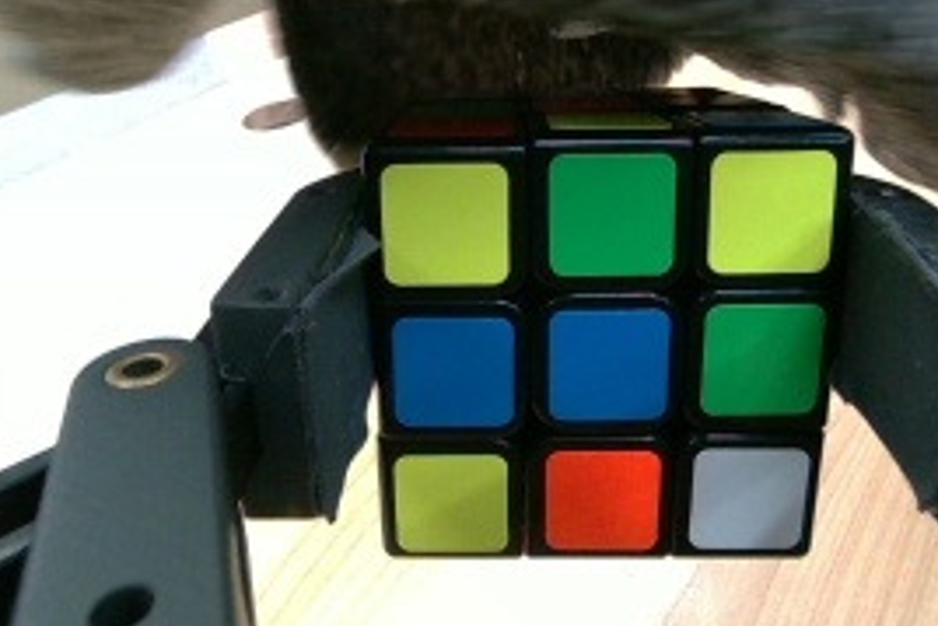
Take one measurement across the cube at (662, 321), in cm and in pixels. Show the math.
True span: about 5.7 cm
Edges: (372, 321), (834, 321)
Apparent span = 834 - 372 = 462 px
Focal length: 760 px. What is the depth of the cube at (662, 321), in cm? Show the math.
Distance = focal length * true span / apparent span = 760 * 5.7 / 462 = 9.4 cm
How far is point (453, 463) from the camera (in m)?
0.097
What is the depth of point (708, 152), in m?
0.089
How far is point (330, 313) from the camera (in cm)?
8.0
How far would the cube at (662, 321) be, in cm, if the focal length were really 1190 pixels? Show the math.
Distance = focal length * true span / apparent span = 1190 * 5.7 / 462 = 14.7 cm
